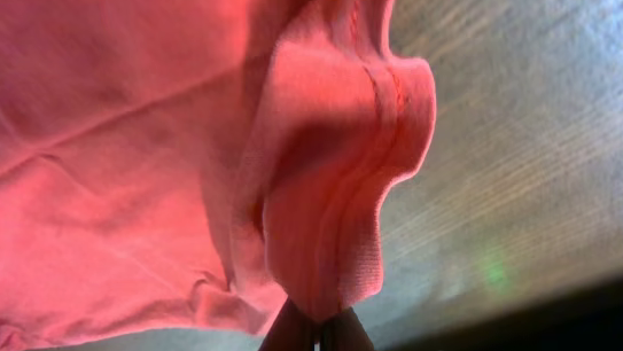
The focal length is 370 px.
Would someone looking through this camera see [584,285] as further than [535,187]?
Yes

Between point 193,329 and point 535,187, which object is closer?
point 535,187

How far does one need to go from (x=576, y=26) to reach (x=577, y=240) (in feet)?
0.269

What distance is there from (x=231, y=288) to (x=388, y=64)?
0.443ft

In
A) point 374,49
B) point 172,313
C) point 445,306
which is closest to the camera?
point 374,49

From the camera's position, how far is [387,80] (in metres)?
0.103

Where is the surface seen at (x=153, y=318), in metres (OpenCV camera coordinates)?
(-0.094, 0.085, 0.223)

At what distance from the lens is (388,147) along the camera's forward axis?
110 millimetres

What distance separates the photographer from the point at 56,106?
13.0 cm

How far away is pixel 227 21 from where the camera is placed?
101 millimetres

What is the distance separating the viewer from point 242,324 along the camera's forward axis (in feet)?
0.677

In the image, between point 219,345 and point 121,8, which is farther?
point 219,345

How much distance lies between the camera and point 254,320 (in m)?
0.201

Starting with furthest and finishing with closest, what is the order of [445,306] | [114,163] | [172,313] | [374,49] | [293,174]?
1. [172,313]
2. [445,306]
3. [114,163]
4. [293,174]
5. [374,49]

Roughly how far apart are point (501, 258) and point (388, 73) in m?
0.094

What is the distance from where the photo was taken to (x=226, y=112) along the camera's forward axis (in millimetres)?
121

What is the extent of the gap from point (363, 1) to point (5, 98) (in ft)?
0.421

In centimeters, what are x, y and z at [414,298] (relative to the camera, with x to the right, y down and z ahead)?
(4.8, 5.8, 17.4)

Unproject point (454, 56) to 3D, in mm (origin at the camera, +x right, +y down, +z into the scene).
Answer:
(38, -32, 98)

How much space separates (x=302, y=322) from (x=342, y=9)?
74mm

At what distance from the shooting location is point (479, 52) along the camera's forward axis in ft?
0.317

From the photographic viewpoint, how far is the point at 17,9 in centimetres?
10.9

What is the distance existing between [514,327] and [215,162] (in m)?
0.159
